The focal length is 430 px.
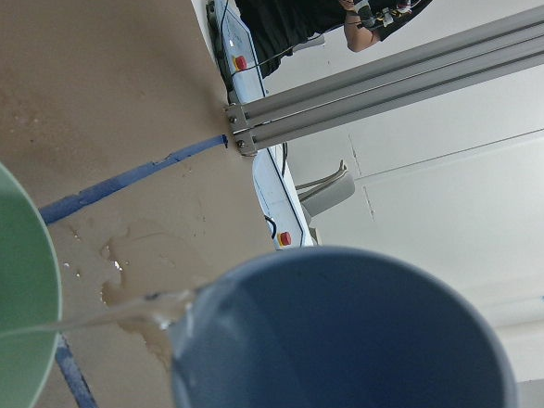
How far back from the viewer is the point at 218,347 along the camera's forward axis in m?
0.17

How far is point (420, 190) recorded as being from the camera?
2.46 metres

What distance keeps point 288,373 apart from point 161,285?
182 millimetres

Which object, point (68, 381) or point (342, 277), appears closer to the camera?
point (342, 277)

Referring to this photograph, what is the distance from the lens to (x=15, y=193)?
0.17 metres

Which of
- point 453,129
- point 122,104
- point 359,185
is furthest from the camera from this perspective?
point 359,185

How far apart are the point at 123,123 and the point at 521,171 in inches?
96.91

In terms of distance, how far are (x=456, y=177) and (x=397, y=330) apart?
243.4cm

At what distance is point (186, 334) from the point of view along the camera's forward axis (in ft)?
0.53

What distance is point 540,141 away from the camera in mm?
2245

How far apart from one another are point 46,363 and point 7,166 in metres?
0.12

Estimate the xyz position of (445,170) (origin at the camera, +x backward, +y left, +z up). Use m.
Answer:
(-2.392, -0.975, 0.190)

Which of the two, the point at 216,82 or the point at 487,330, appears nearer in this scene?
the point at 487,330

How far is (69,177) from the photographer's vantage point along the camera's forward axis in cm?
26.9

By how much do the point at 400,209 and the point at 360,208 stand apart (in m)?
0.24

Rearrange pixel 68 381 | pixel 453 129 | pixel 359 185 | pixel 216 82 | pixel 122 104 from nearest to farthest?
1. pixel 68 381
2. pixel 122 104
3. pixel 216 82
4. pixel 453 129
5. pixel 359 185

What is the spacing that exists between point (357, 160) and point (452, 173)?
53.5 centimetres

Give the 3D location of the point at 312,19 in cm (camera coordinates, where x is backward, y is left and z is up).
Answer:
(-151.6, -14.4, 65.5)

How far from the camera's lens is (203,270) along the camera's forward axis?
15.96 inches

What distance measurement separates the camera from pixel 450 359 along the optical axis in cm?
16.6

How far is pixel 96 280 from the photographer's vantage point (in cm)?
27.0

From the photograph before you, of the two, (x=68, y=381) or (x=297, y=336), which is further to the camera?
(x=68, y=381)

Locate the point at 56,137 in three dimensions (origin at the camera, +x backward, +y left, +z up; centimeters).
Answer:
(-26.8, 13.3, 4.1)
